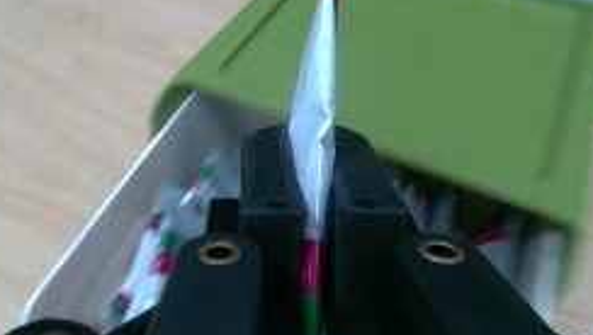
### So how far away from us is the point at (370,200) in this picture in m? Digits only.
0.08

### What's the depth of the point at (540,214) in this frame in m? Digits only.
0.16

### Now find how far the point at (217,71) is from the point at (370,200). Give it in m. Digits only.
0.13

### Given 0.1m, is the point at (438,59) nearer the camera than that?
no

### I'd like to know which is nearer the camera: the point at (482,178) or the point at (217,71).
point at (482,178)

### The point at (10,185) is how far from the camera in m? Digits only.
0.32

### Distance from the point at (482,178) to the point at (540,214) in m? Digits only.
0.02

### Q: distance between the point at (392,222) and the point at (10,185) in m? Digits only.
0.31

